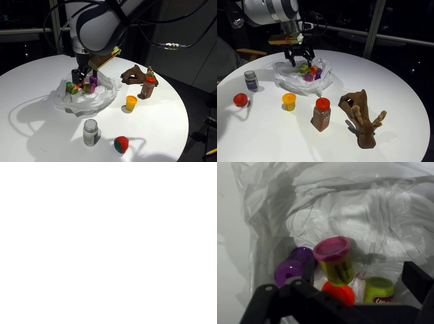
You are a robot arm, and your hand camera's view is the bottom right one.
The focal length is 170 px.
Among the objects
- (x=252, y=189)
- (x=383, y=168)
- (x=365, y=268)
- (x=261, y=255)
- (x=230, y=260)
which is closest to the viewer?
(x=383, y=168)

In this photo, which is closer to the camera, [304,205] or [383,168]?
[383,168]

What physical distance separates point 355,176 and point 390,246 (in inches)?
4.48

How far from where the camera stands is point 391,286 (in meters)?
0.223

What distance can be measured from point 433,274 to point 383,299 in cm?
7.2

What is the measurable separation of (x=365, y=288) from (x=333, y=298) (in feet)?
0.518

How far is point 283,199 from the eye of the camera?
8.50 inches

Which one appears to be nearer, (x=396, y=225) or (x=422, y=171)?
(x=422, y=171)

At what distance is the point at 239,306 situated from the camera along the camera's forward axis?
34.1cm

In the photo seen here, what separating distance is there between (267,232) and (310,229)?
61 millimetres

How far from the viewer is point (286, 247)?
0.838ft

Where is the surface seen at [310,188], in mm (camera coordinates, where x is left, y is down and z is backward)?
(17, -63, -190)

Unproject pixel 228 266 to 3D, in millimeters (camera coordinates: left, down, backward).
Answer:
(176, 43, -303)

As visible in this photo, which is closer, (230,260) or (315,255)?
(315,255)

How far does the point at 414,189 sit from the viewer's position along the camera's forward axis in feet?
0.617

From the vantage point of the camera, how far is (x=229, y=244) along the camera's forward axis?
283 mm

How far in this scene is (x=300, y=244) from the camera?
0.823 ft

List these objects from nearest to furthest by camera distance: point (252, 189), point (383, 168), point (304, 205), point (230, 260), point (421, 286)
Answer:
point (421, 286)
point (383, 168)
point (252, 189)
point (304, 205)
point (230, 260)

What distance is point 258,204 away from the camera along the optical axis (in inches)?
7.12

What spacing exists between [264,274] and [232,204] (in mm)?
127

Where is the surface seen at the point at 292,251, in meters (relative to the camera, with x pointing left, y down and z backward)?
(0.050, 0.013, -0.255)

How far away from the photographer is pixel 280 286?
216mm

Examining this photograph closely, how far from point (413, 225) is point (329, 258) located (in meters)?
0.113
